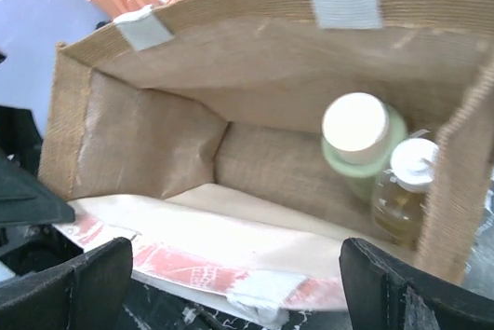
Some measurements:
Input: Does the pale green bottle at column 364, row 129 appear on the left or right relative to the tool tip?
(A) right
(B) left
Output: (A)
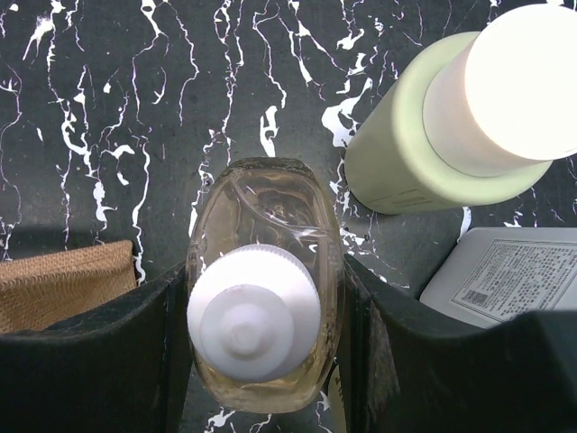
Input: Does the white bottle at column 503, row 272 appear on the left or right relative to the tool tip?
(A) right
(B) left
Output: (A)
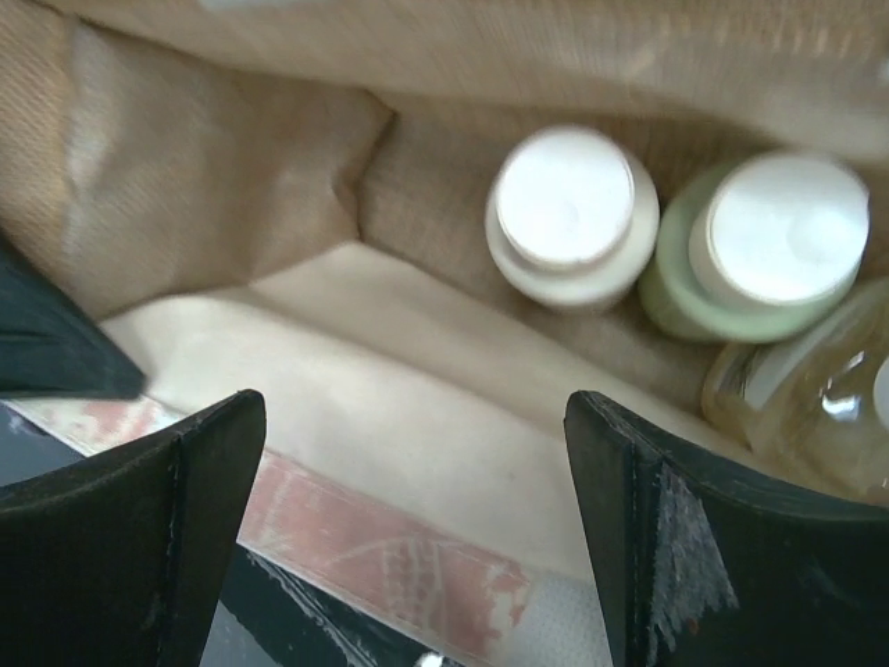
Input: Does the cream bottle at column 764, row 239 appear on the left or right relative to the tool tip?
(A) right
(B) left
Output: (A)
